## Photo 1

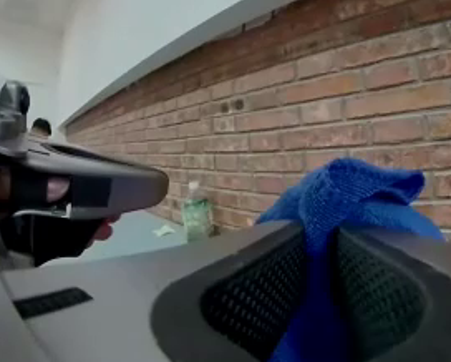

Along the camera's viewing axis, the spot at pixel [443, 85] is 322 mm out.
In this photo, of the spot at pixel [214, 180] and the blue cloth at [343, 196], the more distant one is the spot at pixel [214, 180].
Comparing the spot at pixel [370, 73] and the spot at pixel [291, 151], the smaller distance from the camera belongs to the spot at pixel [370, 73].
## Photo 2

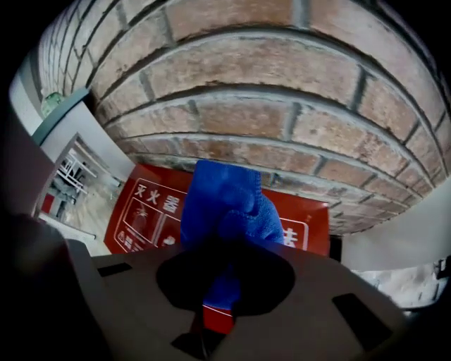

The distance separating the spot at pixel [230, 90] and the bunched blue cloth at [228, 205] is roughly 120 mm.
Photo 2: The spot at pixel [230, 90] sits 92 mm from the camera.
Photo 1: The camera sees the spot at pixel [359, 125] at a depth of 479 mm.
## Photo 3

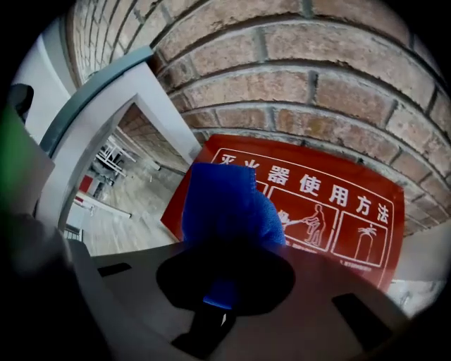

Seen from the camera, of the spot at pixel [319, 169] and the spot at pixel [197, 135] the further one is the spot at pixel [197, 135].
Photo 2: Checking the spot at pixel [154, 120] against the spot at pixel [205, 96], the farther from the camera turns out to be the spot at pixel [154, 120].
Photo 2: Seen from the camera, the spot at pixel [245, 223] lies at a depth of 97 mm.
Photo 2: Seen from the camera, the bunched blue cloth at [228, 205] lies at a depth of 107 mm.
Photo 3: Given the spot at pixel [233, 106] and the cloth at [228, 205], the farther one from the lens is the spot at pixel [233, 106].
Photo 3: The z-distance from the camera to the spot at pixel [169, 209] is 161 mm.
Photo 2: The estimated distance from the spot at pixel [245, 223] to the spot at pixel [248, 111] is 120 mm.
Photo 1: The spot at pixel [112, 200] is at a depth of 184 mm.
